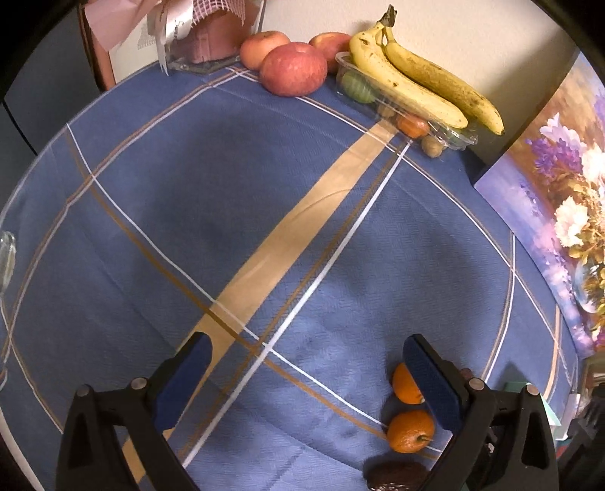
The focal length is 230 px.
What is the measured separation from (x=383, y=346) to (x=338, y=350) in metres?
0.04

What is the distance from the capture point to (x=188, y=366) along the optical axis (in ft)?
0.26

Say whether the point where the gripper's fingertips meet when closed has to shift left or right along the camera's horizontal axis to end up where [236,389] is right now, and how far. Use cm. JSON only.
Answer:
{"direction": "left", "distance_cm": 4.4}

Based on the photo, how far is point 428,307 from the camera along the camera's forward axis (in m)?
0.17

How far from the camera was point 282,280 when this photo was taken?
154mm

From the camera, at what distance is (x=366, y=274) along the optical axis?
6.55 inches

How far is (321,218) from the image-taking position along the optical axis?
0.568ft

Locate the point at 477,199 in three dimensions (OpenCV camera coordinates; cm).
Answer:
(21.8, -8.4, 22.9)

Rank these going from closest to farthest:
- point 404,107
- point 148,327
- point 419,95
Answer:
point 148,327 → point 419,95 → point 404,107

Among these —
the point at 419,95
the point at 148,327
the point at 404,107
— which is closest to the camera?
the point at 148,327

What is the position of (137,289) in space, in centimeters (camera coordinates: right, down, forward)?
(-11.9, 1.7, 13.3)

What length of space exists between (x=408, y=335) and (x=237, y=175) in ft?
0.60

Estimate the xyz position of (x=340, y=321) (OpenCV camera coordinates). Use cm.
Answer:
(2.4, 3.8, 15.4)

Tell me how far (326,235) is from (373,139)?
5.35 inches

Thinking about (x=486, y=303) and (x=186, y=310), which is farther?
(x=486, y=303)

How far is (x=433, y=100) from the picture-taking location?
0.18 meters

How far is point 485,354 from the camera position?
16.8 cm

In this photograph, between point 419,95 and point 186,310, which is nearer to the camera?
point 186,310

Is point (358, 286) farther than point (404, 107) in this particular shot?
No

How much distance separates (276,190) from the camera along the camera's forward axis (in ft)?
0.57

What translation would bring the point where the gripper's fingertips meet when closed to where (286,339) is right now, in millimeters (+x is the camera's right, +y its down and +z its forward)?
(-13, 13, 13)

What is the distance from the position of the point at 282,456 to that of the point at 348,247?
159mm

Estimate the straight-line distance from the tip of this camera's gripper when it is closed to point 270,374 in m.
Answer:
0.04

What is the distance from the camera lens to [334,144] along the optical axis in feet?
0.66

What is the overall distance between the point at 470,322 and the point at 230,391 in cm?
20.9

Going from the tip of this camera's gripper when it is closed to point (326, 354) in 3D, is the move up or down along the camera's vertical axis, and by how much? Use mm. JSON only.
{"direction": "down", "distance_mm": 24}

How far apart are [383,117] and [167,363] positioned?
0.32 metres
